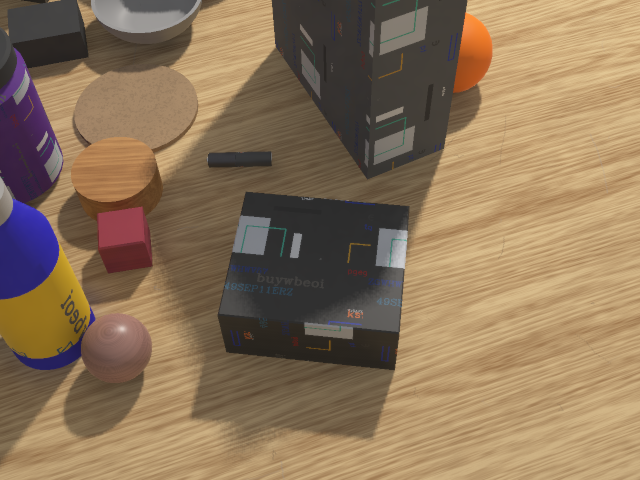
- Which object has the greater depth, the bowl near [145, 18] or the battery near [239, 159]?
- Depth comparison of the bowl near [145, 18] and the battery near [239, 159]: the farther is the bowl.
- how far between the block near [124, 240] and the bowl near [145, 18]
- The block near [124, 240] and the bowl near [145, 18] are 239 mm apart.
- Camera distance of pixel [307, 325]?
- The scene depth at pixel [307, 325] is 447 mm.
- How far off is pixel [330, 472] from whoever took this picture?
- The range from the camera to pixel [330, 472] is 444 mm.
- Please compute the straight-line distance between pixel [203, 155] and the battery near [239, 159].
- distance from pixel [203, 155] to the battery near [239, 159] is roughly 31 mm
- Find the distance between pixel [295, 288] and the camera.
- Relative to the camera, pixel [295, 288] sits at a depth of 459 mm.
